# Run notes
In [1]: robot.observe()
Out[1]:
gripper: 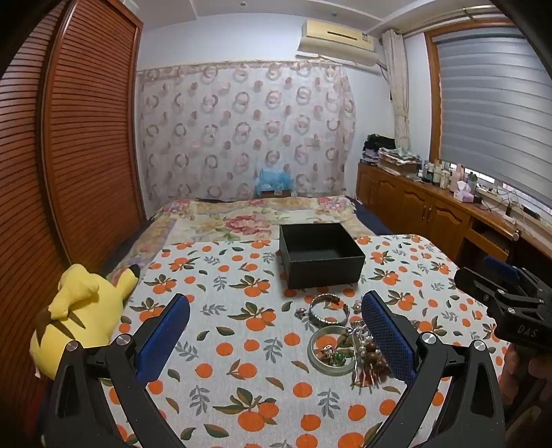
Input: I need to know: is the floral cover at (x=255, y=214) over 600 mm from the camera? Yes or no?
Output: yes
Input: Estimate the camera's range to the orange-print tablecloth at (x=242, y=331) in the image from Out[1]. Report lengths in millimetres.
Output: That's 263 mm.
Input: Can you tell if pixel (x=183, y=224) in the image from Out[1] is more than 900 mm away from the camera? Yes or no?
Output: yes
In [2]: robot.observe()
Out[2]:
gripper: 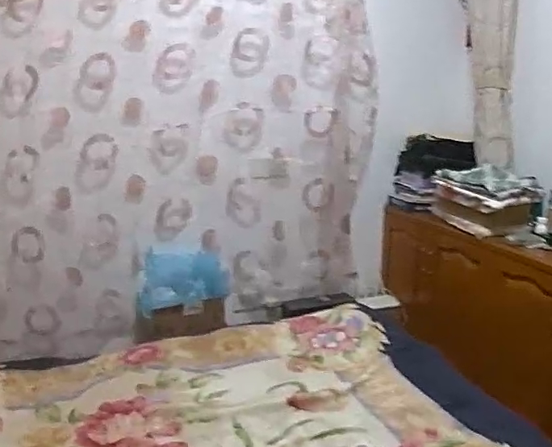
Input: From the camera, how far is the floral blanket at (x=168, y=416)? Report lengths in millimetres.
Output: Estimated at 1093 mm.
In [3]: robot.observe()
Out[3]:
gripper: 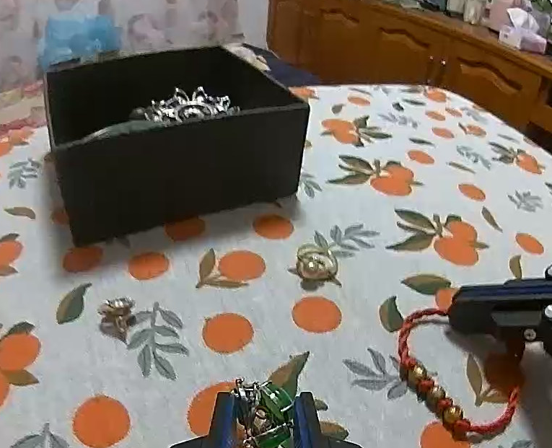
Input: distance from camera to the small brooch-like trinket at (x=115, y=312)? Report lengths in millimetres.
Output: Approximately 174 mm.
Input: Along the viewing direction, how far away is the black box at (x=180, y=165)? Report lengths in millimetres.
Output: The black box at (x=180, y=165) sits about 207 mm away.
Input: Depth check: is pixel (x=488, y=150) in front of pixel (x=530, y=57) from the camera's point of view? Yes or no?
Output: yes
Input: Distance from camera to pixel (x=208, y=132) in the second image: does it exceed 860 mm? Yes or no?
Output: yes
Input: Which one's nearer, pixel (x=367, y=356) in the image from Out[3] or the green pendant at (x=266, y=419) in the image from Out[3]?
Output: the green pendant at (x=266, y=419) in the image from Out[3]
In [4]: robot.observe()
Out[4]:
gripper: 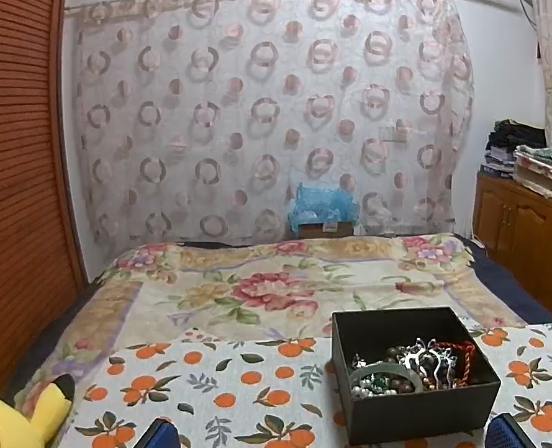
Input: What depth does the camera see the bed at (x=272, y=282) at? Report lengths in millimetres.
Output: The depth is 1250 mm.
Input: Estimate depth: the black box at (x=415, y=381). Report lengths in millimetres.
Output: About 302 mm from the camera.
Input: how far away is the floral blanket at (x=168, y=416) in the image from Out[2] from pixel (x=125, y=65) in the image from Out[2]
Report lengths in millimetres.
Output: 1412 mm
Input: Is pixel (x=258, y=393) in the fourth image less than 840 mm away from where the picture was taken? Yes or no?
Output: yes
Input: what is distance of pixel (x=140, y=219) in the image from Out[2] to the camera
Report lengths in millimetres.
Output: 2045 mm or so.
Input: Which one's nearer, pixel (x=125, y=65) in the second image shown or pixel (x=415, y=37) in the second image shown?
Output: Pretty sure it's pixel (x=125, y=65) in the second image shown.
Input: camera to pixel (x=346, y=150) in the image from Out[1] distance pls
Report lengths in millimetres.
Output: Close to 2121 mm.
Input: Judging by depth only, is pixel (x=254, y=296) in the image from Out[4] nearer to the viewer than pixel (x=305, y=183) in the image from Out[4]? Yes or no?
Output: yes
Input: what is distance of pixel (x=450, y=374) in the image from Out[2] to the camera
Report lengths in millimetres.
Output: The depth is 1216 mm.
